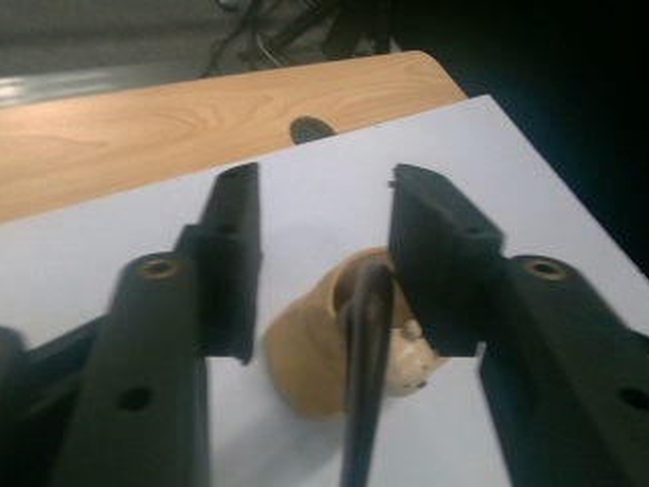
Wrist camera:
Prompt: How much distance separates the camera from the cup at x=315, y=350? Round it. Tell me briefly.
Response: Close to 21 centimetres.

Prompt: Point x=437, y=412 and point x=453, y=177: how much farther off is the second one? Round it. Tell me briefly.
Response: 13 centimetres.

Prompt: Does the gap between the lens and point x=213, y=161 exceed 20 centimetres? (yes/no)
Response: Yes

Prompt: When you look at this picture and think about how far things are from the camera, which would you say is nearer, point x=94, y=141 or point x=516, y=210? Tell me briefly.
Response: Closer: point x=94, y=141

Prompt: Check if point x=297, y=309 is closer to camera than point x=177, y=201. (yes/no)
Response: Yes

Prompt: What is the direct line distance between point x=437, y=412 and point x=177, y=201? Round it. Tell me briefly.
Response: Just about 22 centimetres.

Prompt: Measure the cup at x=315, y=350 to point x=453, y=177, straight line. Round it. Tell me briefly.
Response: Looks like 27 centimetres.

